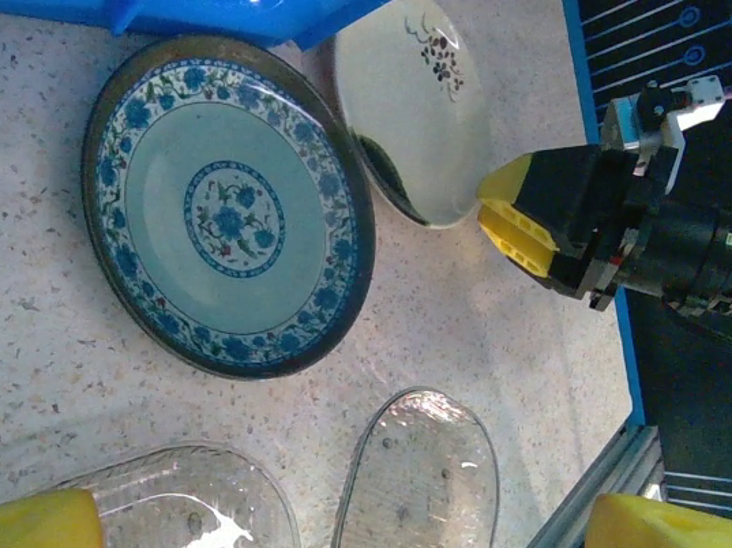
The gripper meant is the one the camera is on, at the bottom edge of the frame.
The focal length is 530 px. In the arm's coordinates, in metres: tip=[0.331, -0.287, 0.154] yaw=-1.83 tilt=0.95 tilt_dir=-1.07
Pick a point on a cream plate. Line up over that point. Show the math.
Cream plate: pixel (408, 81)
Spot straight below the gripper: (71, 454)
Error right in the image ≈ 0.189 m
Error up in the image ≈ 0.224 m
Image right, in the arm's axes = (cos(yaw), sin(yaw)) = (cos(-1.83), sin(-1.83)) = (-0.256, -0.967)
Image up, in the arm's axes = (-sin(yaw), cos(yaw)) = (0.967, -0.256)
Move = error right × image right + error up × image up = 0.189 × (-0.256, -0.967) + 0.224 × (0.967, -0.256) = (0.168, -0.240) m
Goal = tip + move = (0.331, -0.287) + (0.168, -0.240) = (0.499, -0.527) m
Distance to move = √(0.168² + (-0.240)²) = 0.293 m
Lined up before moving (within 0.02 m)? 0.293 ≥ 0.02, so no
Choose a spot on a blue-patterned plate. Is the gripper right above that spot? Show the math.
Blue-patterned plate: pixel (229, 210)
Spot straight below the gripper: (71, 454)
Error right in the image ≈ 0.059 m
Error up in the image ≈ 0.105 m
Image right, in the arm's axes = (cos(yaw), sin(yaw)) = (cos(-1.83), sin(-1.83)) = (-0.256, -0.967)
Image up, in the arm's axes = (-sin(yaw), cos(yaw)) = (0.967, -0.256)
Move = error right × image right + error up × image up = 0.059 × (-0.256, -0.967) + 0.105 × (0.967, -0.256) = (0.086, -0.084) m
Goal = tip + move = (0.331, -0.287) + (0.086, -0.084) = (0.417, -0.371) m
Distance to move = √(0.086² + (-0.084)²) = 0.120 m
Lined up (within 0.02 m)? 0.120 ≥ 0.02, so no
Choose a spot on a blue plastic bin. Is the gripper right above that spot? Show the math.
Blue plastic bin: pixel (269, 23)
Spot straight below the gripper: (71, 454)
Error right in the image ≈ 0.061 m
Error up in the image ≈ 0.186 m
Image right, in the arm's axes = (cos(yaw), sin(yaw)) = (cos(-1.83), sin(-1.83)) = (-0.256, -0.967)
Image up, in the arm's axes = (-sin(yaw), cos(yaw)) = (0.967, -0.256)
Move = error right × image right + error up × image up = 0.061 × (-0.256, -0.967) + 0.186 × (0.967, -0.256) = (0.164, -0.107) m
Goal = tip + move = (0.331, -0.287) + (0.164, -0.107) = (0.495, -0.394) m
Distance to move = √(0.164² + (-0.107)²) = 0.196 m
Lined up (within 0.02 m)? 0.196 ≥ 0.02, so no
